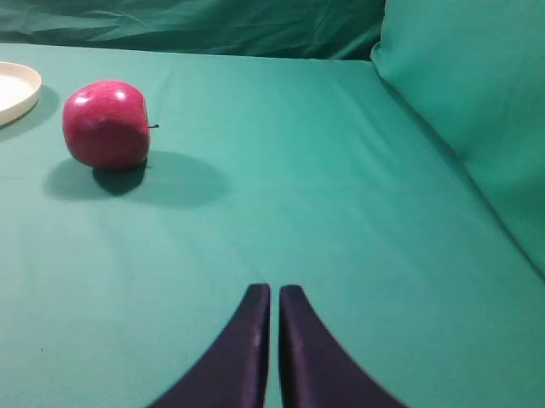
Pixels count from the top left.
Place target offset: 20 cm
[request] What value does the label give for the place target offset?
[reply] The place target offset is 20 cm.
[request] ok so pixel (329,353) and pixel (197,239), which one is further away from the camera in this shot
Return JSON.
[reply] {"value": "pixel (197,239)"}
[request] For pixel (342,119) and the green cloth backdrop located at (468,102), which is farther from the camera? Return JSON.
[reply] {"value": "pixel (342,119)"}
[request] distance camera pixel (31,265)
I need it in cm. Return JSON.
[reply] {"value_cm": 30.4}
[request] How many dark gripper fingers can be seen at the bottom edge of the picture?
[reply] There are two gripper fingers.
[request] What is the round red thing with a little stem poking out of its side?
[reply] An apple
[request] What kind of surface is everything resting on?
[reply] A smooth green surface
